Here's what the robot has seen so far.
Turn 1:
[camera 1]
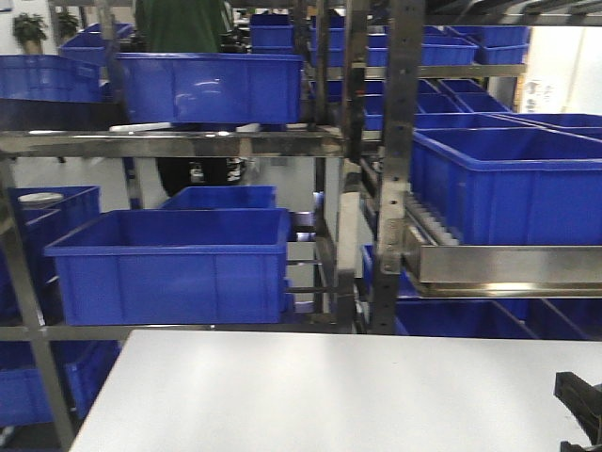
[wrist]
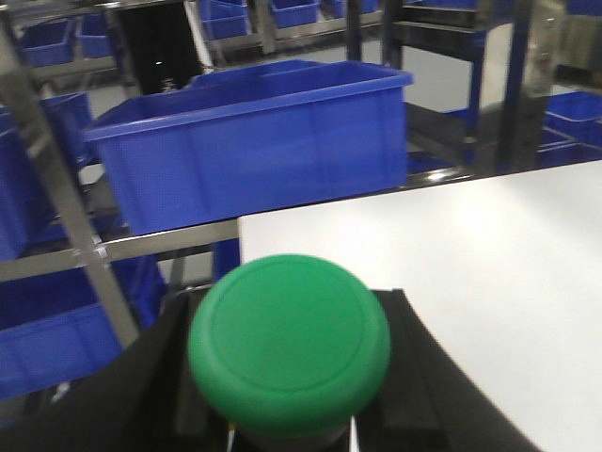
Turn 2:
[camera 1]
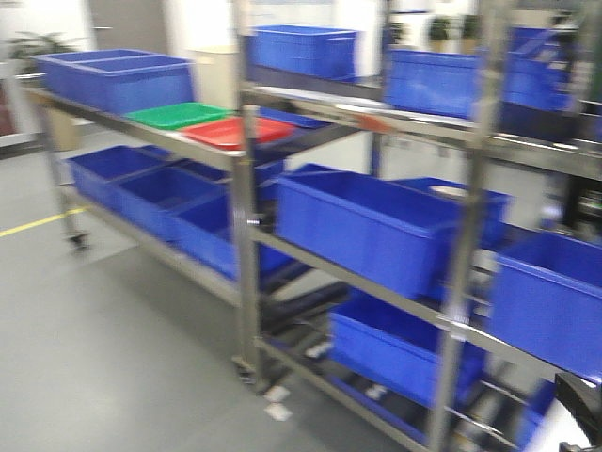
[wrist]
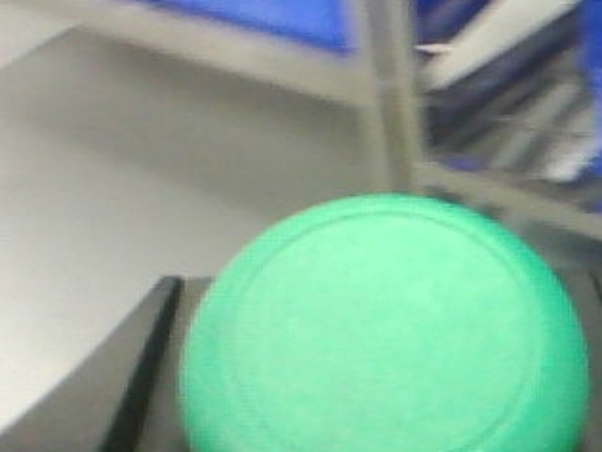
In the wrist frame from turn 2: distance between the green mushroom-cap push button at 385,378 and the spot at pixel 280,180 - 169 centimetres
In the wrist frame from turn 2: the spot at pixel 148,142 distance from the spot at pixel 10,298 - 44 centimetres
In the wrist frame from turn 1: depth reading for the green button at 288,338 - 8 centimetres
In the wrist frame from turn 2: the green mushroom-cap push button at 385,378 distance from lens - 8 centimetres
